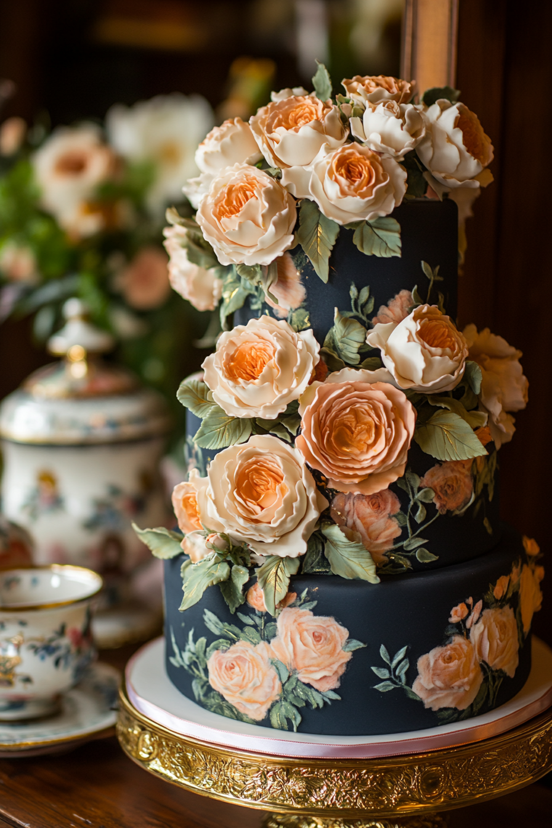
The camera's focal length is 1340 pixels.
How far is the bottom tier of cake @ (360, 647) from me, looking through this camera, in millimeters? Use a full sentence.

Along the camera's viewing axis, the bottom tier of cake @ (360, 647) is 799 mm out.

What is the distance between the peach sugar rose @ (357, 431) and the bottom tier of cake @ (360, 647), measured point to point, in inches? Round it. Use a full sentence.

Measured in 3D, the distance from the peach sugar rose @ (357, 431) to the bottom tier of cake @ (360, 647) is 5 in.

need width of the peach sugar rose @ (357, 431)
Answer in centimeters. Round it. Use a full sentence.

A grasp on the peach sugar rose @ (357, 431) requires a jaw opening of about 7 cm.

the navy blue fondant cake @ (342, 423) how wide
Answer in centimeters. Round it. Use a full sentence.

To fit around the navy blue fondant cake @ (342, 423), the fingers should spread 20 cm.

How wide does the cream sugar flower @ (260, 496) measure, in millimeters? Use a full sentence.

The cream sugar flower @ (260, 496) has a width of 73 mm.

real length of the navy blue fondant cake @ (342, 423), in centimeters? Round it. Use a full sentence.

The span of the navy blue fondant cake @ (342, 423) along its longest direction is 40 cm.

